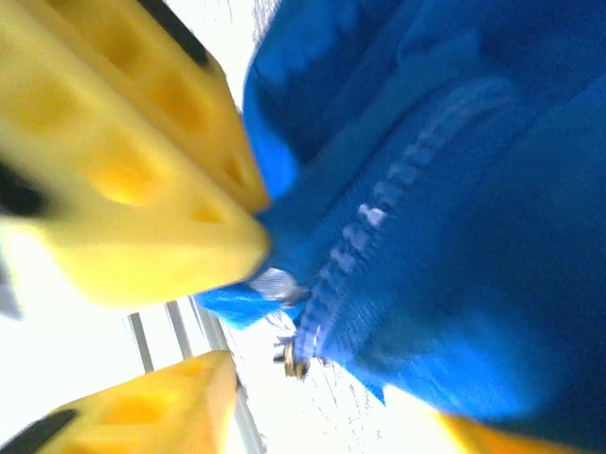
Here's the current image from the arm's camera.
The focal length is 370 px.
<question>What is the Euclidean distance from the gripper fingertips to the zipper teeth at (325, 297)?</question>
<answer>29 mm</answer>
